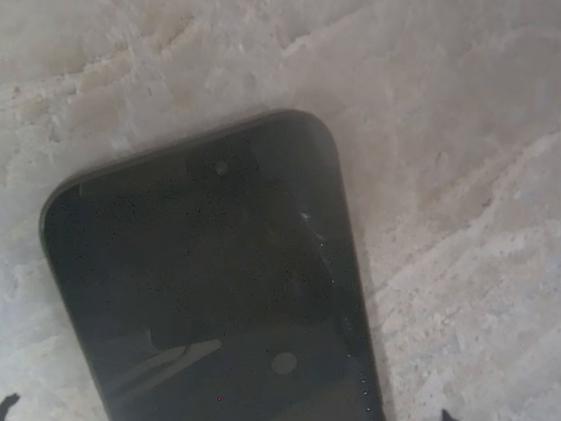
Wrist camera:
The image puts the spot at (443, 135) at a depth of 125 mm.
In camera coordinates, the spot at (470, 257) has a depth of 138 mm.
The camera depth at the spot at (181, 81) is 102 mm.
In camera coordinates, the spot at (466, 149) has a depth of 128 mm.
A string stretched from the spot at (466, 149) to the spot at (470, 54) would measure 23 mm.
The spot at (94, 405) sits 118 mm from the camera.
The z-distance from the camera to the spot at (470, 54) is 121 mm.
